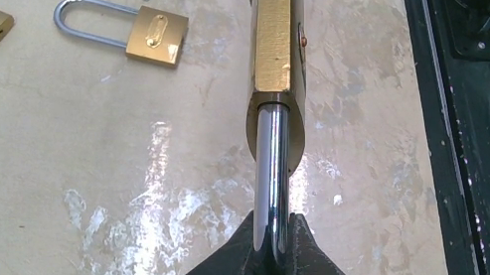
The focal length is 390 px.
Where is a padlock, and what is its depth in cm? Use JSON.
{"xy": [155, 42], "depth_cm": 35.6}
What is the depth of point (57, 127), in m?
0.319
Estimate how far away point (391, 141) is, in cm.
40.4
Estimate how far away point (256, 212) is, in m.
0.100
